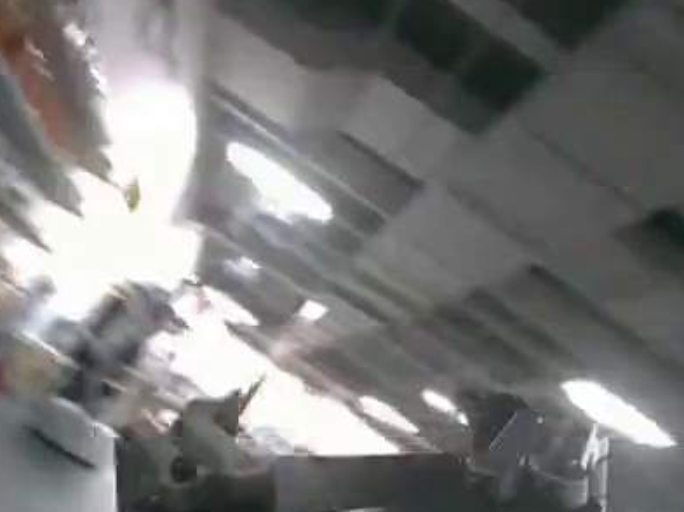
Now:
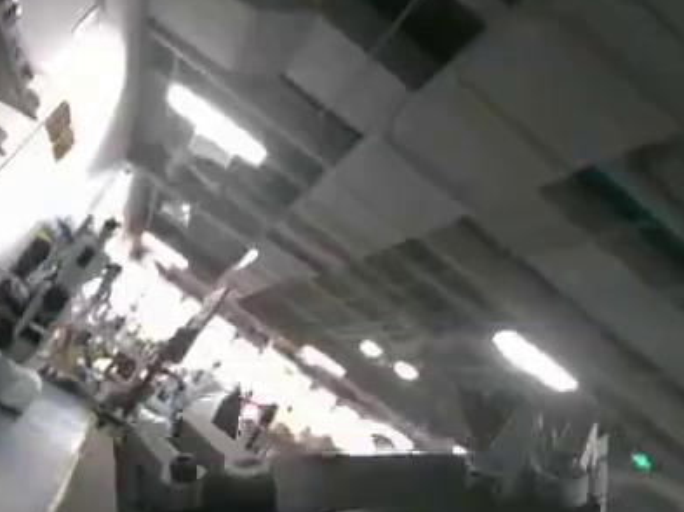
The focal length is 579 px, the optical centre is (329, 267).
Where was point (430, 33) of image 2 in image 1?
[486, 81]
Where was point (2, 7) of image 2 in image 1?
[85, 84]
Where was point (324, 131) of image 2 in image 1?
[383, 183]
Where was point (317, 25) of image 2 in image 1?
[374, 82]
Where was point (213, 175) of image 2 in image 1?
[275, 230]
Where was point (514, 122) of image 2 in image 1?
[581, 166]
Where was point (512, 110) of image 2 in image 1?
[578, 154]
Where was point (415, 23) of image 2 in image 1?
[470, 73]
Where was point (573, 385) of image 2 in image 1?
[664, 440]
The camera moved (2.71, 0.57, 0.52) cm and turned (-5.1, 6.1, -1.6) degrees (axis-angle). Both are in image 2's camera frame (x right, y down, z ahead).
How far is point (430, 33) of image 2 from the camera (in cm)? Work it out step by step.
In image 1: (486, 81)
Lens distortion: small
Without the rotation = (486, 81) rotated by (5.1, -6.1, 1.6) degrees = (431, 31)
Disparity in y = 31 - 33 = -2 px, too small to triangulate
Depth by eye ≈ 442.9 cm
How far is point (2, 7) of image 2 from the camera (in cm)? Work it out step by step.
In image 1: (85, 84)
Lens distortion: small
Without the rotation = (85, 84) rotated by (5.1, -6.1, 1.6) degrees = (5, 5)
Disparity in x = 5 - 2 = 3 px, too small to triangulate
Depth by eye ≈ 276.8 cm
